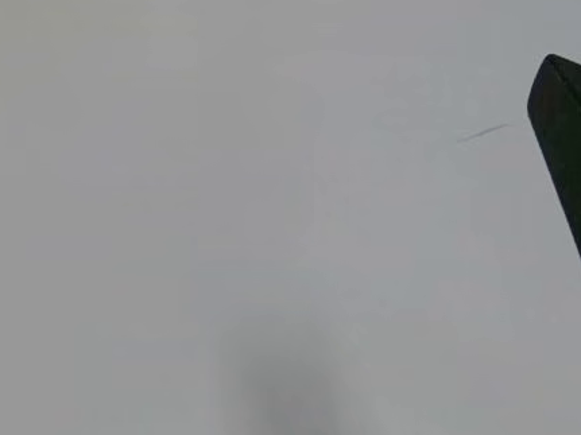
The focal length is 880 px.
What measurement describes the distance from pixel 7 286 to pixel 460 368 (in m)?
0.11

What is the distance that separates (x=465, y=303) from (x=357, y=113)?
0.244 ft

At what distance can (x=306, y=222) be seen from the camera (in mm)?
250

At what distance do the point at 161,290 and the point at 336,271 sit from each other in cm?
4.6

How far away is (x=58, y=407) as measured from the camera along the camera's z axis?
202 mm

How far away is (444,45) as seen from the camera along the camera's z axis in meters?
0.31

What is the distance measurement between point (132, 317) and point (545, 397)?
98mm

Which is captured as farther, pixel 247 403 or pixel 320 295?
pixel 320 295

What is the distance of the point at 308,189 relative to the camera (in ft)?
0.84

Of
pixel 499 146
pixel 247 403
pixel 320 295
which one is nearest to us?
pixel 247 403

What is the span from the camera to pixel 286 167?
0.862 feet

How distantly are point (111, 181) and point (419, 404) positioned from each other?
10.3cm

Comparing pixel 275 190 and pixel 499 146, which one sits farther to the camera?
pixel 499 146

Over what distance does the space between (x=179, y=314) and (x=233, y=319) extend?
0.53 inches

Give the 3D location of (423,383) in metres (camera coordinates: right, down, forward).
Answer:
(0.030, 0.038, 0.220)

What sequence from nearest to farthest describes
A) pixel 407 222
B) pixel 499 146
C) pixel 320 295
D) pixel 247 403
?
pixel 247 403
pixel 320 295
pixel 407 222
pixel 499 146

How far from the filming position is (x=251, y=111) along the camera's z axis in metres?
0.28

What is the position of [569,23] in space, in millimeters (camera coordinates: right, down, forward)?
(97, -70, 328)

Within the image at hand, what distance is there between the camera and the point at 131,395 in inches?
8.11

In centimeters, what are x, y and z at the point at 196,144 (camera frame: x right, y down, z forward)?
(-2.9, -2.2, 26.6)

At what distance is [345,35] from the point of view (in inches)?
12.25

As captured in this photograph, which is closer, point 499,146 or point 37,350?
point 37,350

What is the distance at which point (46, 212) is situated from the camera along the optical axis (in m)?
0.24
